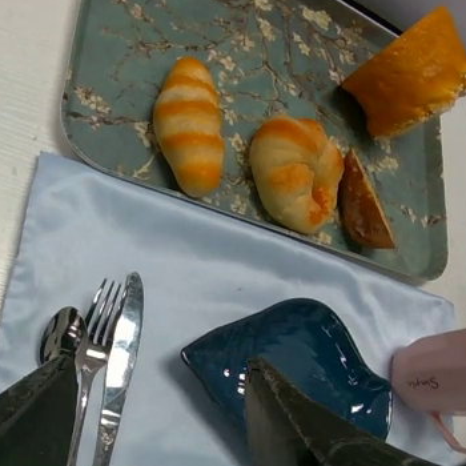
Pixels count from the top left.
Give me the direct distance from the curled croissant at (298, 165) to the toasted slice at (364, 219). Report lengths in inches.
The distance is about 3.7 in.
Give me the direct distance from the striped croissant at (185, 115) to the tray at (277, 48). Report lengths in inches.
The distance is about 7.6 in.
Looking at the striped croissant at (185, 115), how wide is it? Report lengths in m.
It measures about 0.055 m.
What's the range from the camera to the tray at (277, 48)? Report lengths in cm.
It's 54.2 cm away.
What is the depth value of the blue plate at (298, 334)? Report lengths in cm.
The blue plate at (298, 334) sits about 44.5 cm away.
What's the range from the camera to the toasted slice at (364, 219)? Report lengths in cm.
About 50.5 cm from the camera.
